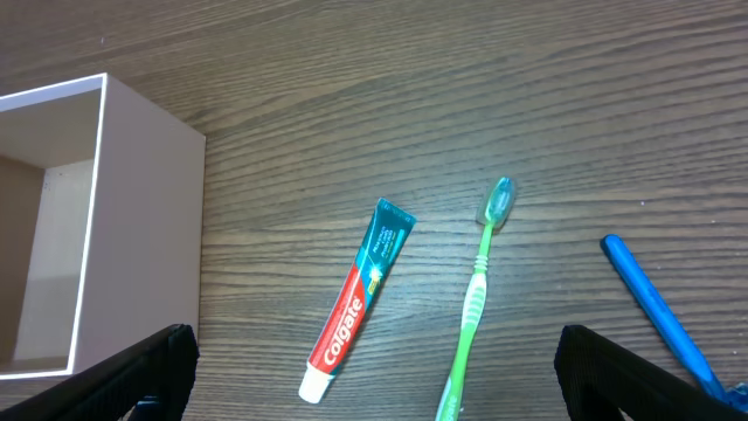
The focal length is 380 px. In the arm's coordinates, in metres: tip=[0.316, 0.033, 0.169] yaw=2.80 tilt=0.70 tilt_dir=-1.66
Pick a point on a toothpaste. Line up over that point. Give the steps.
Toothpaste: pixel (390, 226)
Where the gripper would land: (423, 320)
Gap right in the image ≈ -0.020 m
Gap up in the image ≈ 0.065 m
Image right, in the arm's axes = (cos(yaw), sin(yaw)) = (cos(2.80), sin(2.80)) = (-0.942, 0.335)
Image up, in the arm's axes = (-sin(yaw), cos(yaw)) = (-0.335, -0.942)
Move = gap right × image right + gap up × image up = -0.020 × (-0.942, 0.335) + 0.065 × (-0.335, -0.942) = (-0.003, -0.068) m
Target = tip + move = (0.316, 0.033) + (-0.003, -0.068) = (0.313, -0.035) m
Length of the move = √((-0.003)² + (-0.068)²) = 0.068 m
Lined up already (within 0.02 m)? 0.068 ≥ 0.02, so no
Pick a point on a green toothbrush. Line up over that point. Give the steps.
Green toothbrush: pixel (494, 209)
Where the gripper would land: (423, 320)
Gap right in the image ≈ 0.052 m
Gap up in the image ≈ 0.073 m
Image right, in the arm's axes = (cos(yaw), sin(yaw)) = (cos(2.80), sin(2.80)) = (-0.942, 0.335)
Image up, in the arm's axes = (-sin(yaw), cos(yaw)) = (-0.335, -0.942)
Move = gap right × image right + gap up × image up = 0.052 × (-0.942, 0.335) + 0.073 × (-0.335, -0.942) = (-0.073, -0.051) m
Target = tip + move = (0.316, 0.033) + (-0.073, -0.051) = (0.243, -0.018) m
Length of the move = √((-0.073)² + (-0.051)²) = 0.089 m
Lined up already (within 0.02 m)? 0.089 ≥ 0.02, so no
